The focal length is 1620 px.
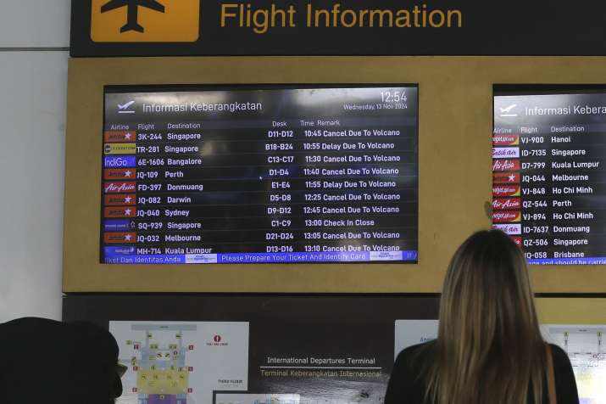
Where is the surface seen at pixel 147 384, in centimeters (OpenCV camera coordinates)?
(-69, 81, 721)

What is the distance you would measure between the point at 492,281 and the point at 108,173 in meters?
3.28

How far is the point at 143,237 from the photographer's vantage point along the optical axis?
7.27m

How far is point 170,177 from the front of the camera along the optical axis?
7.30 m

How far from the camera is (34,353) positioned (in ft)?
15.8

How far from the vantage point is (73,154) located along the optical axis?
7387 mm

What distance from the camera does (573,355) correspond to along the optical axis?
7.00m

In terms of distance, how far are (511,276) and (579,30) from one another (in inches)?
118

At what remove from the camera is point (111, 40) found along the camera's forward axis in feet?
24.5

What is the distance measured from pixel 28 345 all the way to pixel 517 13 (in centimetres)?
324

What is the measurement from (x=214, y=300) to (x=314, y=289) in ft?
1.52

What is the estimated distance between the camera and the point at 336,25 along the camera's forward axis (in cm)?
733

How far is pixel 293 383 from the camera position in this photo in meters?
7.13

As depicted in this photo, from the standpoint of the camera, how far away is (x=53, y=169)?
24.9 ft

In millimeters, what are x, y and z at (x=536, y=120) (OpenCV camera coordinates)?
(1029, -356, 7148)

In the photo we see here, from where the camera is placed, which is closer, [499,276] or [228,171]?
[499,276]

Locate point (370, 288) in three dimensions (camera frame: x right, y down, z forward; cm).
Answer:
(30, 38, 707)

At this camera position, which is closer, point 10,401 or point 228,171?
point 10,401

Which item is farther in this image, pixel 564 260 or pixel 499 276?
pixel 564 260

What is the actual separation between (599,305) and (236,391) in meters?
1.63

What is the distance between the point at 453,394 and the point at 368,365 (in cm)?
274
